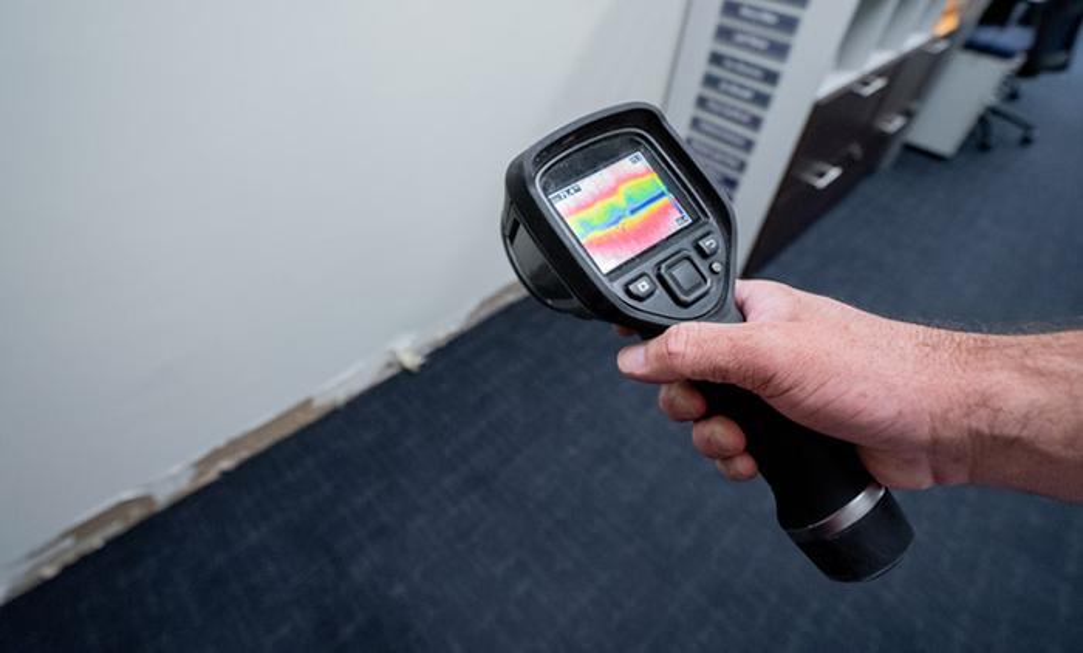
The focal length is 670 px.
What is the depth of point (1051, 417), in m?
0.244
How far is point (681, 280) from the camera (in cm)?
28.8
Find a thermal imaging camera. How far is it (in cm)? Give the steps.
Pixel: (664, 276)
Opposite edges: (548, 136), (887, 568)
Apparent span = √((887 - 548)² + (568 - 136)²) = 549 px
Physical span ≈ 23.0 cm
Depth = focal length × physical span / apparent span = 670 × 23.0 / 549 = 28.1 cm
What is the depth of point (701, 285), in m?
0.291
